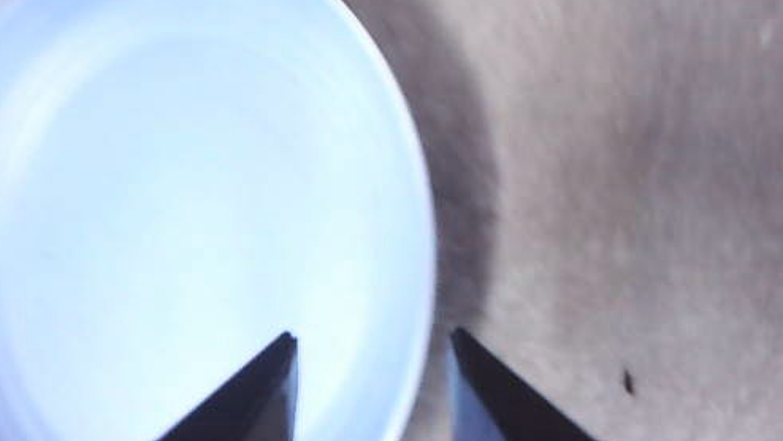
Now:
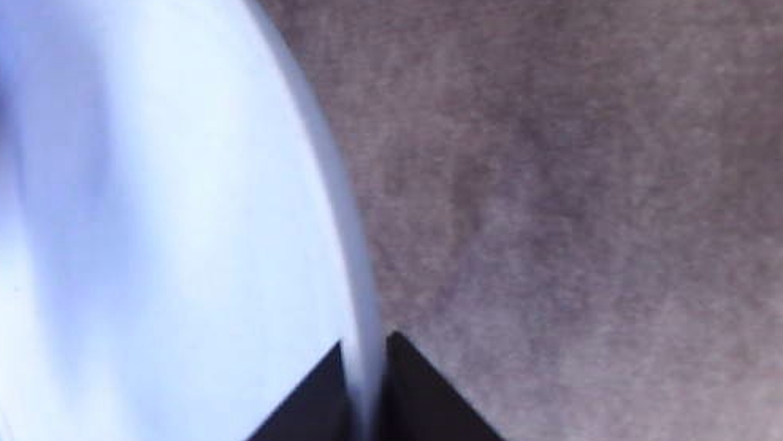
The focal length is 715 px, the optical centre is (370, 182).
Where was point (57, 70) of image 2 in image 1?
out of view
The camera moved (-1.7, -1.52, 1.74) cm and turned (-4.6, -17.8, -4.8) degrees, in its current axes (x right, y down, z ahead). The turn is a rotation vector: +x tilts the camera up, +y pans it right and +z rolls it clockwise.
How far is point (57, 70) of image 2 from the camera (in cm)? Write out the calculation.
In image 1: out of view, so can't triangulate
Estimated depth ≈ 18.1 cm
